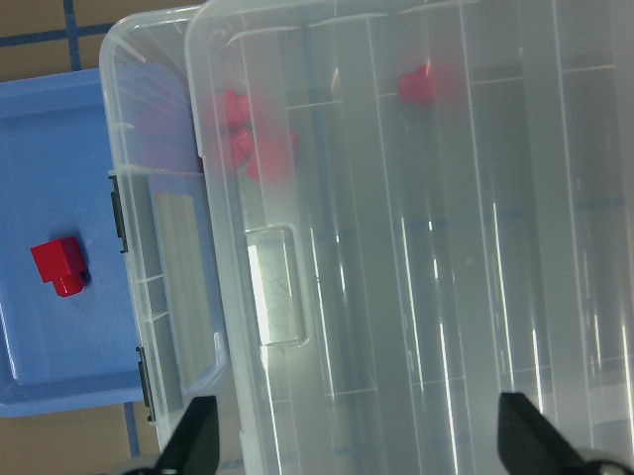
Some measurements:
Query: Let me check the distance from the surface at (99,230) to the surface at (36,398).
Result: approx 0.184 m
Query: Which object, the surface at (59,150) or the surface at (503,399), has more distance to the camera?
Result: The surface at (59,150) is deeper.
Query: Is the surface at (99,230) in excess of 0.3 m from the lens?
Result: Yes.
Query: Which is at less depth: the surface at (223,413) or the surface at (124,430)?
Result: The closer one is the surface at (223,413).
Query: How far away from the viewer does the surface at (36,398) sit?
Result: The depth is 0.469 m.
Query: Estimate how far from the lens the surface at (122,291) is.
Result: The depth is 0.480 m.
